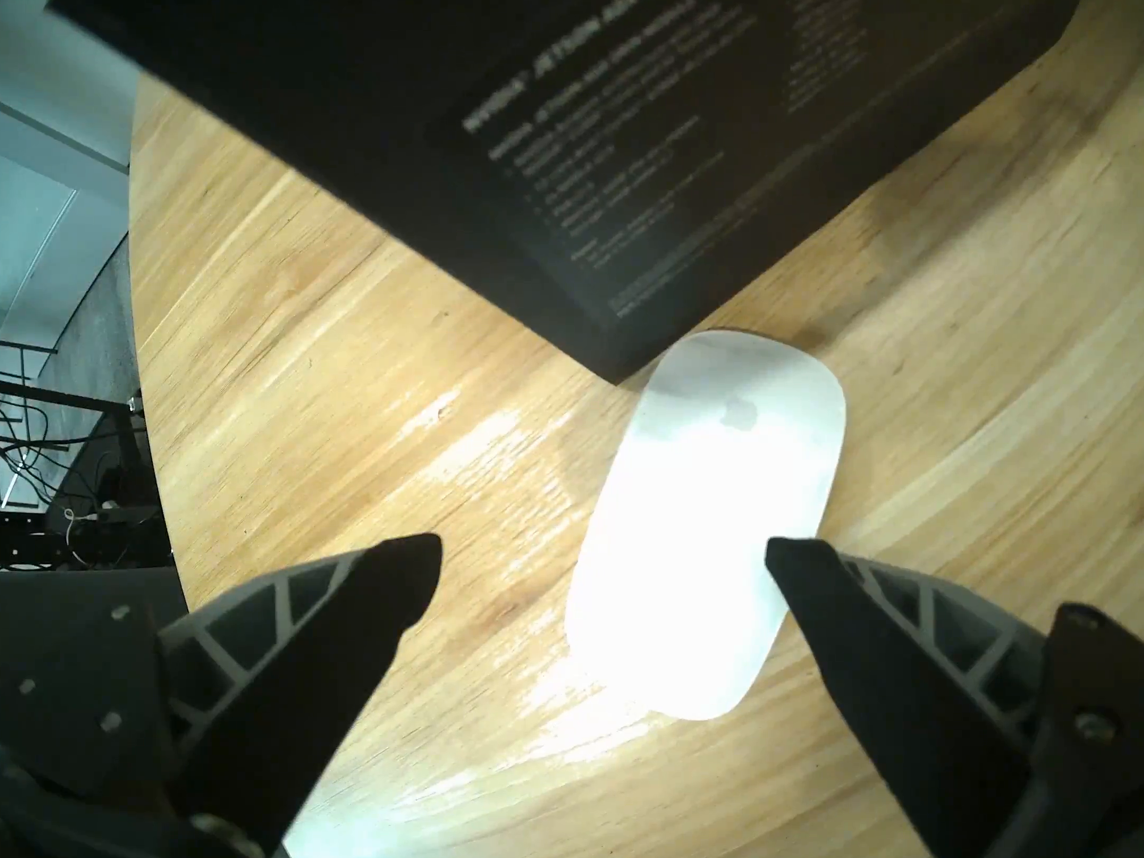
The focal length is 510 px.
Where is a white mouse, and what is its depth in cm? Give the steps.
Location: (731, 448)
Edges: (635, 700), (775, 341)
Size in pixels = √((775 − 635)² + (700 − 341)²) = 385 px
True size ≈ 11.2 cm
Depth = focal length × true size / size in pixels = 510 × 11.2 / 385 = 14.8 cm
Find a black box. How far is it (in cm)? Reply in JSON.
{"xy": [600, 104], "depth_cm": 6.2}
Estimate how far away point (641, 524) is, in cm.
14.1
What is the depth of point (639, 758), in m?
0.147
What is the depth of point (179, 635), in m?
0.060
